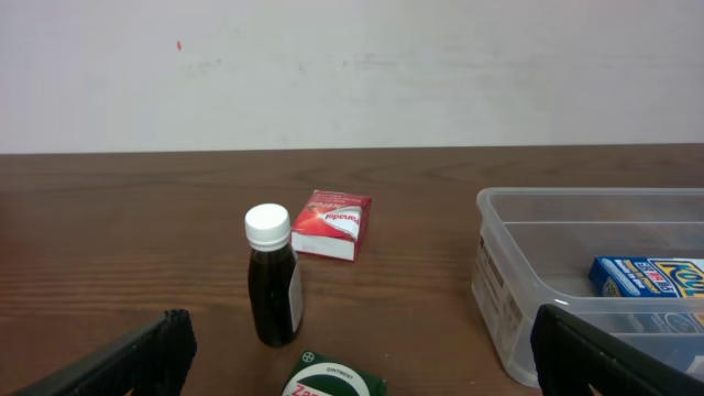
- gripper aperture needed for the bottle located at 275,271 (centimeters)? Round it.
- Somewhere near 4 centimeters.
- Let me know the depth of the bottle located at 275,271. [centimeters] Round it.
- Roughly 25 centimeters from the viewpoint.
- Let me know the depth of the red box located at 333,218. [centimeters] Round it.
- It's 37 centimeters away.
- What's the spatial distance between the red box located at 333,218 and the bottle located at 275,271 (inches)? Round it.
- Estimated: 5 inches.
